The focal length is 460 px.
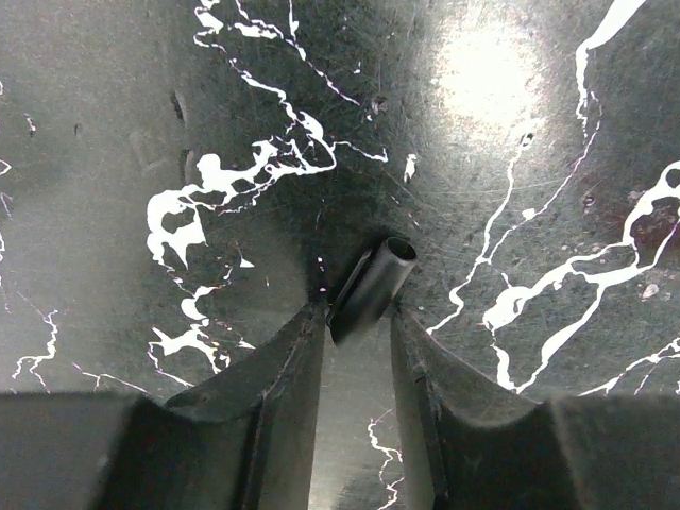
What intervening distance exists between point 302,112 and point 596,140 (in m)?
0.072

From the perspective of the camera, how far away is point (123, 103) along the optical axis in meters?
0.107

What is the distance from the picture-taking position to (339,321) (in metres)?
0.146

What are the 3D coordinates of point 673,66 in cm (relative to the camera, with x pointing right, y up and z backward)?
(7.4, 4.2, -9.8)

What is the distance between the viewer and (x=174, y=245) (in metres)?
0.134

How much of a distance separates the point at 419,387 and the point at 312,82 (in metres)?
0.069

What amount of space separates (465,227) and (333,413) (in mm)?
104

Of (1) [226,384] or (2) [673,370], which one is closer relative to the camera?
(1) [226,384]

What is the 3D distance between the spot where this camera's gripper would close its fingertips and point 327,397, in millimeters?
52

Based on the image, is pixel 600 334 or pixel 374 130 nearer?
pixel 374 130

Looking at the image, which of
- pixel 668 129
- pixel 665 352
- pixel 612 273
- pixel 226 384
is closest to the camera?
pixel 226 384

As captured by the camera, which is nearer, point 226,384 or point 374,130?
point 226,384

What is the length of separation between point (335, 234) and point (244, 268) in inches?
1.19

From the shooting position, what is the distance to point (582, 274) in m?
0.139

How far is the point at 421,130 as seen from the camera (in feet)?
0.359

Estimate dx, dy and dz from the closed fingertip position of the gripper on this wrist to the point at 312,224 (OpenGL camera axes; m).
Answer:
(-0.012, 0.028, 0.021)

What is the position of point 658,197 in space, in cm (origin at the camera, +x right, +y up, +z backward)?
(8.6, 1.6, -12.0)

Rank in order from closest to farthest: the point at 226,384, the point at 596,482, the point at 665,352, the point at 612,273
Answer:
the point at 596,482, the point at 226,384, the point at 612,273, the point at 665,352

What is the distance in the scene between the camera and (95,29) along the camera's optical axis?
97 millimetres

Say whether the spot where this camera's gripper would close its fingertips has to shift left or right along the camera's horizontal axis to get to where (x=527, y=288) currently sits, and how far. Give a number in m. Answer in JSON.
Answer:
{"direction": "right", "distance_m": 0.055}

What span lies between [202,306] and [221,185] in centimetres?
4.8

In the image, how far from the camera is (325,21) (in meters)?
0.095

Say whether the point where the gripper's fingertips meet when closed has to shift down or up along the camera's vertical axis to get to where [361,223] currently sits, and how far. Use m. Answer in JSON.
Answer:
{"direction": "up", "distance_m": 0.028}

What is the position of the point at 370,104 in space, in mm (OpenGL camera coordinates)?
(7, 35, -106)

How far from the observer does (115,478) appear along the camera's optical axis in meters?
0.032

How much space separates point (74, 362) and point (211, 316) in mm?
60

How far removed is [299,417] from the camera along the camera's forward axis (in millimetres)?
91
